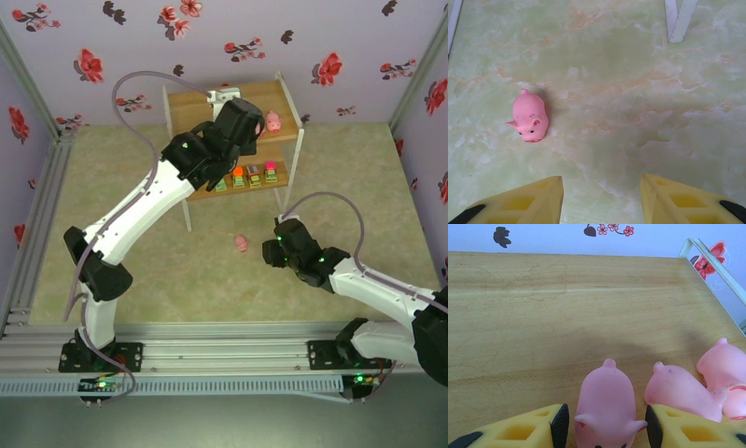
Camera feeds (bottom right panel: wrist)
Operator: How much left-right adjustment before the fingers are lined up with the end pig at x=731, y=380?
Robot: 7.1 centimeters to the right
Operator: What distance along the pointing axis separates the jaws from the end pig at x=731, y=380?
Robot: 1.8 centimeters
